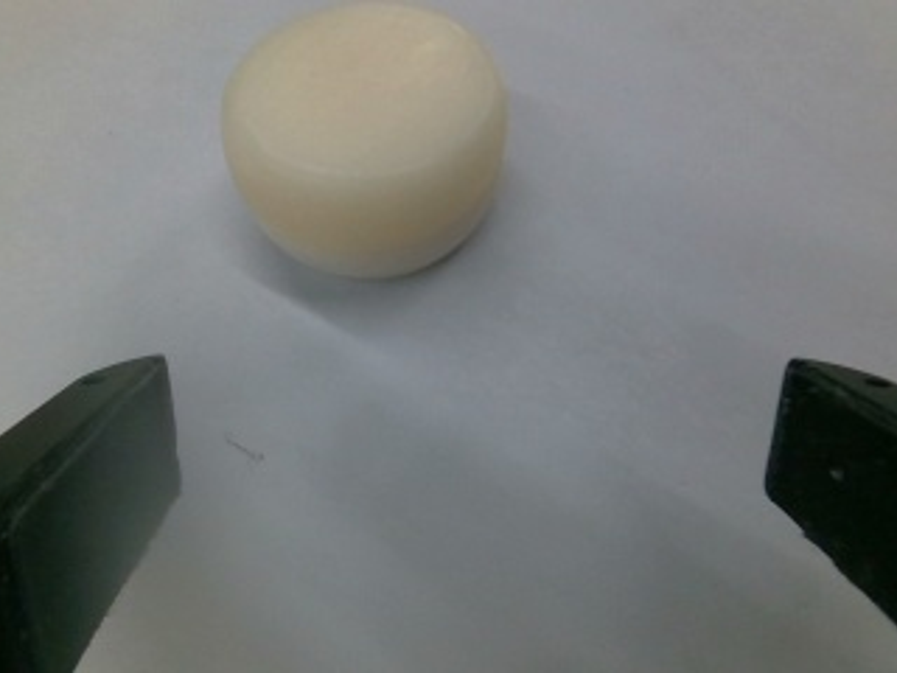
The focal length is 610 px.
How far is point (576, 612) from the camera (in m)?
0.12
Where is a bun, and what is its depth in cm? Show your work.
Location: (365, 133)
Endpoints: (225, 140), (503, 140)
Size in the image = 503 − 225 = 278 px
Actual size ≈ 6.1 cm
Distance from the camera = focal length × actual size / size in the image = 610 × 6.1 / 278 = 13.4 cm
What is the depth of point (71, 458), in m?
0.07
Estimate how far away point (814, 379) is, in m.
0.08
